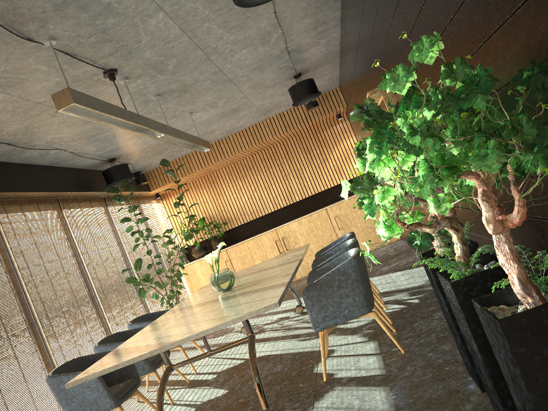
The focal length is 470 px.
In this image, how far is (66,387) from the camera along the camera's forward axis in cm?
369

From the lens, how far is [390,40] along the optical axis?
3.89 meters

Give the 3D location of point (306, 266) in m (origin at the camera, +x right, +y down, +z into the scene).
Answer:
(0.72, 1.36, 10.61)

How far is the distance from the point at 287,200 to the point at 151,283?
12.7 feet

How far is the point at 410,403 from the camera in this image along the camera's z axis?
319cm

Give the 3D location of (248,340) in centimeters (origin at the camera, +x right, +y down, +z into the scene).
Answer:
(-22, 118, 417)

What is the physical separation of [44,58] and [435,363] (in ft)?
13.2

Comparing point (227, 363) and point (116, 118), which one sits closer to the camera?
point (116, 118)

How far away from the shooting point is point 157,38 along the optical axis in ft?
14.8

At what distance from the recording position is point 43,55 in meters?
3.96

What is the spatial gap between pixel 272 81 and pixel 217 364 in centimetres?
429

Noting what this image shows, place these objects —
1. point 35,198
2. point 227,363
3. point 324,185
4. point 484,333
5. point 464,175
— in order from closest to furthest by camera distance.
point 464,175, point 484,333, point 227,363, point 35,198, point 324,185

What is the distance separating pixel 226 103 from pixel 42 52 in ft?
12.9

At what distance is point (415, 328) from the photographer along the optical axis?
4572 millimetres

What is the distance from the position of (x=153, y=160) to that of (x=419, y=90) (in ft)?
22.8

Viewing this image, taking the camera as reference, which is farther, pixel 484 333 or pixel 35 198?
pixel 35 198

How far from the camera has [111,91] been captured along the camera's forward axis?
528 cm

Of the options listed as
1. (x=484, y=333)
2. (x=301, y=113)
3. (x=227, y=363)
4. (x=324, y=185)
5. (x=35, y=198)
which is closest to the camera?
(x=484, y=333)

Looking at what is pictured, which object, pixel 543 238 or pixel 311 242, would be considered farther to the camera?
pixel 311 242

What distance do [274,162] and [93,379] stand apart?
24.6 ft

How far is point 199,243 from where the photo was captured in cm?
1175

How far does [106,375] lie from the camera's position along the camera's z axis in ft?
16.6

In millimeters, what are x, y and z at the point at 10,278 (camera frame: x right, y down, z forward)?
(-3186, 883, 5737)
